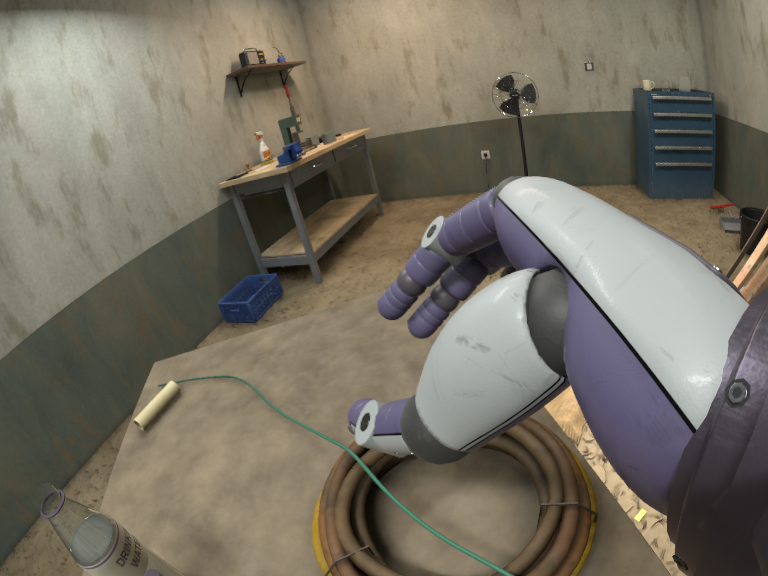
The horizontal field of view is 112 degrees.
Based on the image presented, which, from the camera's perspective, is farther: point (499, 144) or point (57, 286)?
point (499, 144)

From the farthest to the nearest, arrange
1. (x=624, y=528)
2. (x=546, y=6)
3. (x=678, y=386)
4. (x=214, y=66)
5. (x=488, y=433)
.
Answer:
(x=546, y=6) → (x=214, y=66) → (x=624, y=528) → (x=488, y=433) → (x=678, y=386)

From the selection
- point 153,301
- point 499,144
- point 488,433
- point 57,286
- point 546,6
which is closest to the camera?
point 488,433

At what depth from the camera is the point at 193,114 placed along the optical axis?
2.388 m

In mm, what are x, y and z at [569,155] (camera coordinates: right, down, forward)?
(1822, -1301, 3415)

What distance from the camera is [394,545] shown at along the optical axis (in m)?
0.360

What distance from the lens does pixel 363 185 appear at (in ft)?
14.338

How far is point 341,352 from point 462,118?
3.529m

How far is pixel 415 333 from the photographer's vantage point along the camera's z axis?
0.203m

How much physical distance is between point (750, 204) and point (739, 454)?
367.5 centimetres

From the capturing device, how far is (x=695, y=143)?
8.171ft

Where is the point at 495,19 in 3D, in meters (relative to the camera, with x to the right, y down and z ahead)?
(1.040, -2.505, 2.970)

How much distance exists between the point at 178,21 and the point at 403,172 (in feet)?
8.931

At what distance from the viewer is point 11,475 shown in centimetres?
115.2

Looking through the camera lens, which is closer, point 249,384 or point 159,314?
point 249,384

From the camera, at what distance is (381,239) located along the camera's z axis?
3383mm

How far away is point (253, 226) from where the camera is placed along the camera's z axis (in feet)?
9.941

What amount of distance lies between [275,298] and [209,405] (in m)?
2.187

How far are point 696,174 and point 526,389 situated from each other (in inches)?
152.66

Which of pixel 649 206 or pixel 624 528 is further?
pixel 649 206

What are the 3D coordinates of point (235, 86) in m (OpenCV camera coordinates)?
(-1.209, -1.640, 2.753)

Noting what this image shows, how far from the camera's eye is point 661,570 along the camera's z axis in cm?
24.2

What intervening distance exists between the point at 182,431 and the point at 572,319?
0.690m
